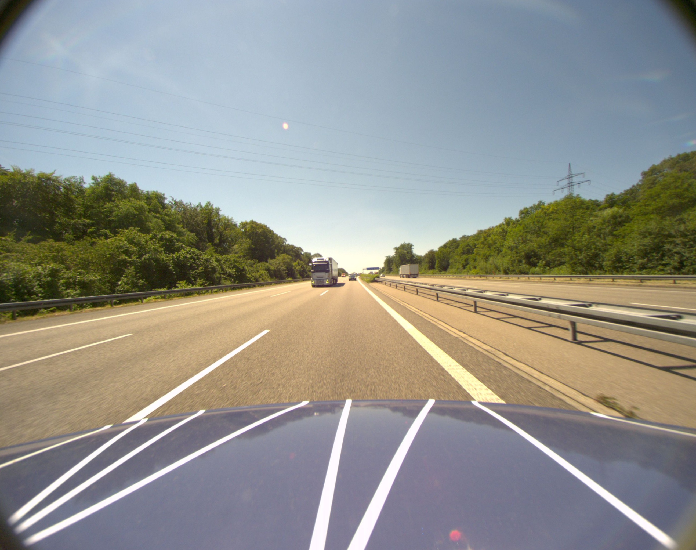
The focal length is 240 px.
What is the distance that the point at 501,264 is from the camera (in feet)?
131

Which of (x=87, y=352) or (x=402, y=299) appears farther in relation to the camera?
(x=402, y=299)

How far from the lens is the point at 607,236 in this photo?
32033mm

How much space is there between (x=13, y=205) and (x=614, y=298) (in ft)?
198

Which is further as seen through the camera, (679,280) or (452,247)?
(452,247)

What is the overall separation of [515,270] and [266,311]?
39.3m

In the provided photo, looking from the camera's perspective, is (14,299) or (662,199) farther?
(662,199)

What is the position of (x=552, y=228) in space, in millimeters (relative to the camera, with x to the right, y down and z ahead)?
(29902, -7244, 36023)

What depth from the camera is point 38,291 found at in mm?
12948

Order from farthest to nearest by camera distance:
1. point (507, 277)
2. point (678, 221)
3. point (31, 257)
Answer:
1. point (507, 277)
2. point (678, 221)
3. point (31, 257)

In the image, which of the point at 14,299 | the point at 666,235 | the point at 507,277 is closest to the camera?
the point at 14,299

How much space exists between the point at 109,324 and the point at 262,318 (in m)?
5.74

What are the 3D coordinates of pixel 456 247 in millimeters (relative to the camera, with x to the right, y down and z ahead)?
(33267, -9378, 76139)

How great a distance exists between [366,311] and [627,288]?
831 inches

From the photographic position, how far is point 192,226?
210ft

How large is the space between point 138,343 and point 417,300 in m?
12.1

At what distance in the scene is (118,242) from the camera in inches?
813

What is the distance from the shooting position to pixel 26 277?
12.8m

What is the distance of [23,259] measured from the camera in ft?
47.6

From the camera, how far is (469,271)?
173 feet

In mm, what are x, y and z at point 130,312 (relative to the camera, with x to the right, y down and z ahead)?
(-10978, 1752, 12255)

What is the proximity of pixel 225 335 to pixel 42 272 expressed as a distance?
51.0ft

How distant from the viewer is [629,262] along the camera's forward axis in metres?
21.8
